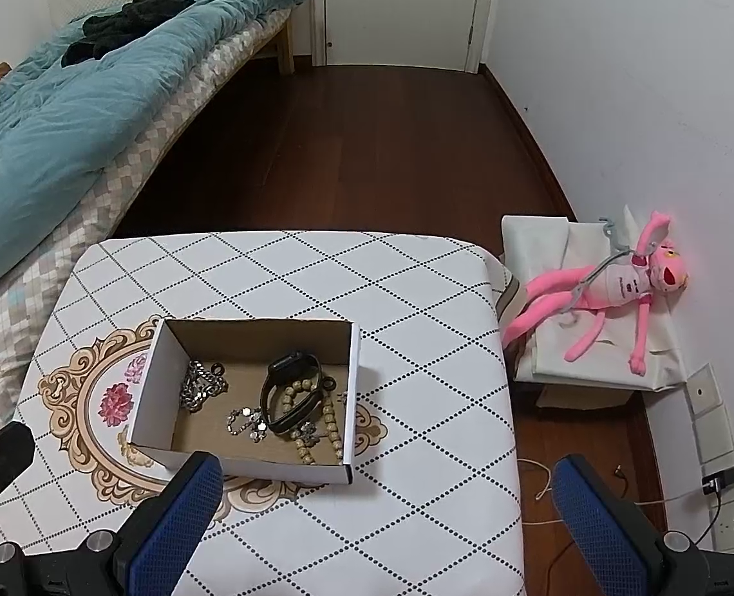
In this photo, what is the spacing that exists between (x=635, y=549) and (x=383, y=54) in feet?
7.709

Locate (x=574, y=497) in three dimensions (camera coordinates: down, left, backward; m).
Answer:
(0.051, -0.054, -0.084)

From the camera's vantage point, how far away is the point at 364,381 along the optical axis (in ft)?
1.195

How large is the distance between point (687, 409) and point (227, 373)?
0.787 metres

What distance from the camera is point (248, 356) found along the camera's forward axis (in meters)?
0.362

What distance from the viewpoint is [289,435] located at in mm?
329

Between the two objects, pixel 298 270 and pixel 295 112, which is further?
pixel 295 112

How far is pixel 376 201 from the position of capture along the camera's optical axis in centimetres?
121.8

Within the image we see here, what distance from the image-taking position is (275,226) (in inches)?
45.04

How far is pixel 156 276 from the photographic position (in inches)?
17.50

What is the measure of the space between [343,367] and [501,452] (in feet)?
0.547

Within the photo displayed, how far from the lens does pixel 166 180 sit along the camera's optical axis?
1.298 meters

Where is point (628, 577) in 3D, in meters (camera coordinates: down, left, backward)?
(0.056, -0.054, -0.053)

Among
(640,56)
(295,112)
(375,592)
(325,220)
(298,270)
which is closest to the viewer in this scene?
(375,592)

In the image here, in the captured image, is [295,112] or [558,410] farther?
[295,112]

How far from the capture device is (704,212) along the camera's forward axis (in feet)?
1.734

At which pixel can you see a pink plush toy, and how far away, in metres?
(602, 298), 0.699 metres

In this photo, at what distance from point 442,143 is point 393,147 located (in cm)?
19.6
